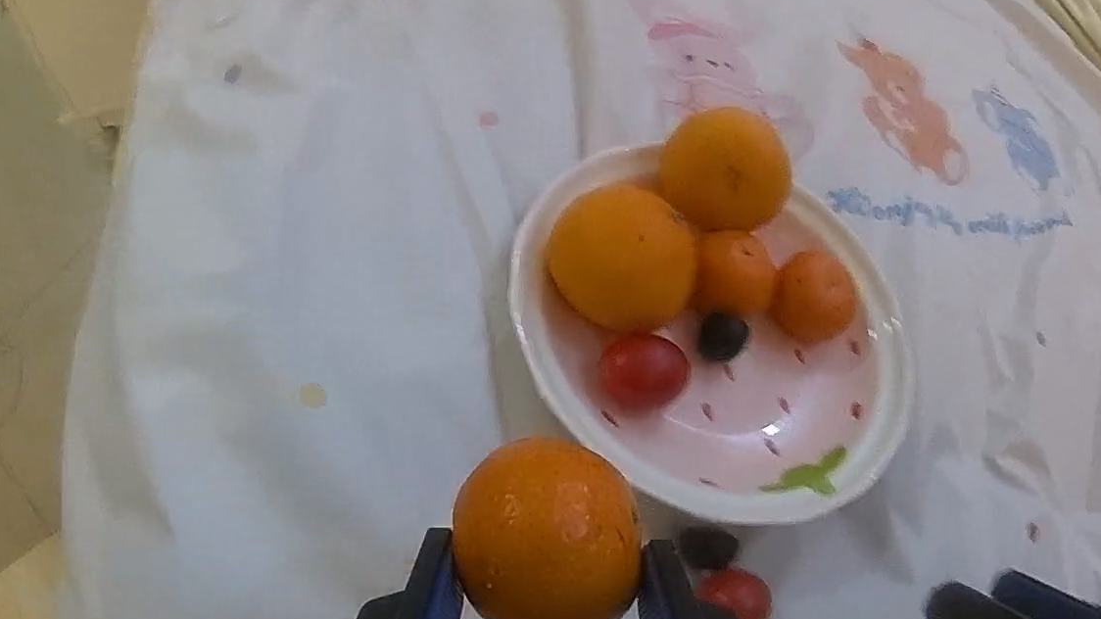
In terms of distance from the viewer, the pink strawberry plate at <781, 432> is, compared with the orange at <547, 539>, farther.
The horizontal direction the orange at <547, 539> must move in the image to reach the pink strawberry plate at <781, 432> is right.
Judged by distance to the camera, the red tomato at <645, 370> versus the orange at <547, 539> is farther.
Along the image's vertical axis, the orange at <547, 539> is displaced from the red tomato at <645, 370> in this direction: down.
